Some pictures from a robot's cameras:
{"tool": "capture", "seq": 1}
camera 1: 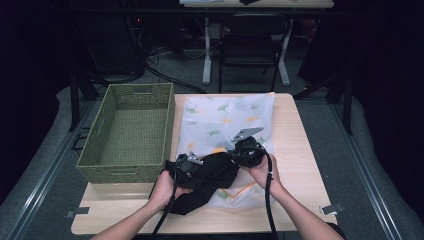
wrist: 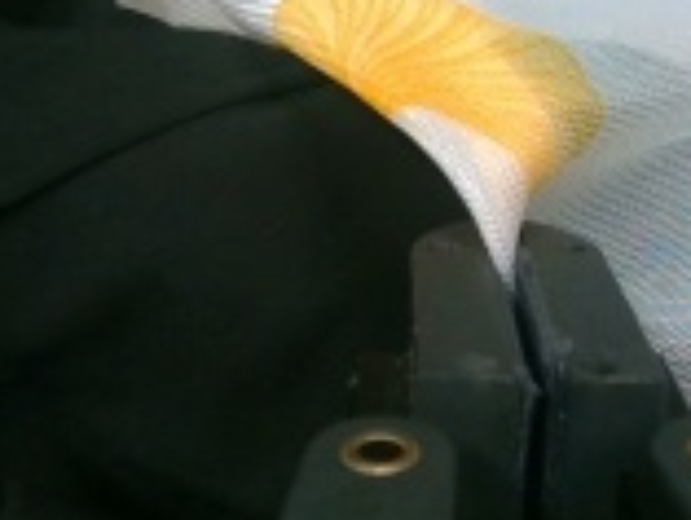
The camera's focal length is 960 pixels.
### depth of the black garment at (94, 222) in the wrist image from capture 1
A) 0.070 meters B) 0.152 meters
B

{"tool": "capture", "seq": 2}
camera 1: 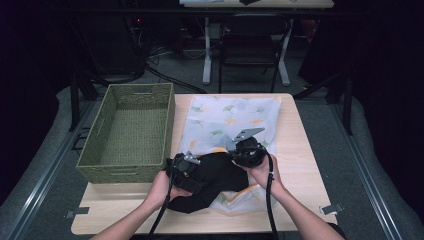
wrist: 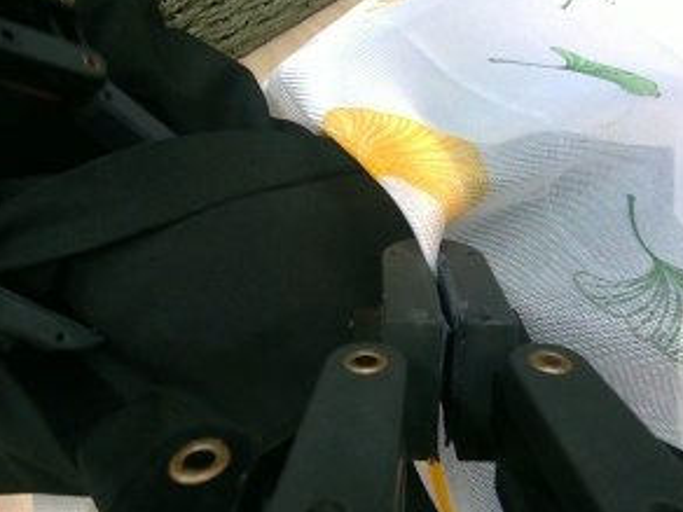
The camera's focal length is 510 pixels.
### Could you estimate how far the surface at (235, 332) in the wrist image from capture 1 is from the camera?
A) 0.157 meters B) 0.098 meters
A

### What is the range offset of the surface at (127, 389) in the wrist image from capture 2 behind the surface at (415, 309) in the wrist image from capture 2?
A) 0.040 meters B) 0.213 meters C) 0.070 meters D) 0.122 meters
C

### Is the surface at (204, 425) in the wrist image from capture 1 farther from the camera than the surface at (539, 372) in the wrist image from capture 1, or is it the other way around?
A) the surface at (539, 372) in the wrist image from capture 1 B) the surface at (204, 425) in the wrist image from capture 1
B

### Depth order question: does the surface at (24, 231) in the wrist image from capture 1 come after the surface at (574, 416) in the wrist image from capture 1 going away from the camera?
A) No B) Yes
B

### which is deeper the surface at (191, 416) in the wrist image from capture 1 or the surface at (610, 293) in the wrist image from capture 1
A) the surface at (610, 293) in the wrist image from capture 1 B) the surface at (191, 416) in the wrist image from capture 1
B

